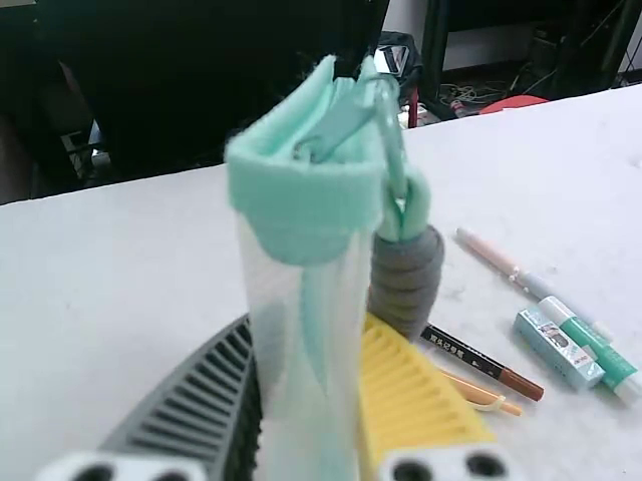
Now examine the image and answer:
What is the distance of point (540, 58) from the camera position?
2025mm

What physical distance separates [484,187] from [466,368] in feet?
0.68

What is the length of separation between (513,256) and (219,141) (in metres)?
0.46

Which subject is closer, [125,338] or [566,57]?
[125,338]

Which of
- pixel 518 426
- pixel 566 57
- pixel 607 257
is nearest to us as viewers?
pixel 518 426

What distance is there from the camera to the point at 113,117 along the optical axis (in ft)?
2.02

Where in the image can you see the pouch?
(301,189)

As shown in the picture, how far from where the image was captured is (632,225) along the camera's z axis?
0.38 m

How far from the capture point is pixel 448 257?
0.36 metres

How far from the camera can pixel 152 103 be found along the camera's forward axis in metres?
0.60

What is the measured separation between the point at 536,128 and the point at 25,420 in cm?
53.5

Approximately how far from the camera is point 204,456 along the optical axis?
78 millimetres

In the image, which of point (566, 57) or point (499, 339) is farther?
point (566, 57)

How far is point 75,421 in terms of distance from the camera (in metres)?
0.27

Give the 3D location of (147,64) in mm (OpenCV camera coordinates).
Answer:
(-210, -213, 553)

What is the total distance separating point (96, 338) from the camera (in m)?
0.31

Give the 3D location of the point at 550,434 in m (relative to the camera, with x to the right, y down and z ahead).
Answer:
(0.124, 0.105, 0.246)

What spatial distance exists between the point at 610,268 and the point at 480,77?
6.792ft
